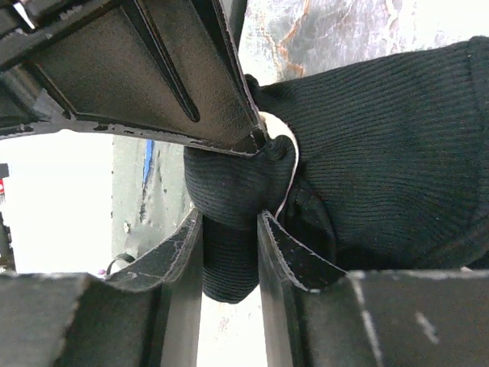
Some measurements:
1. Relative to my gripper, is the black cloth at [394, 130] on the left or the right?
Right
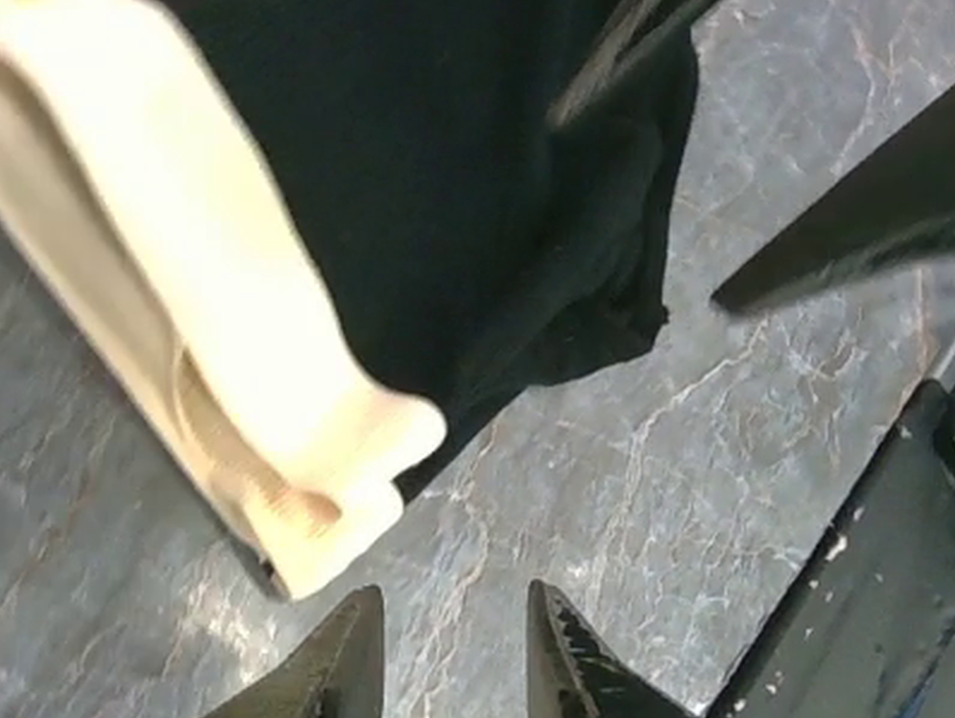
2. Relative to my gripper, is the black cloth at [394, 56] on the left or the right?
Left
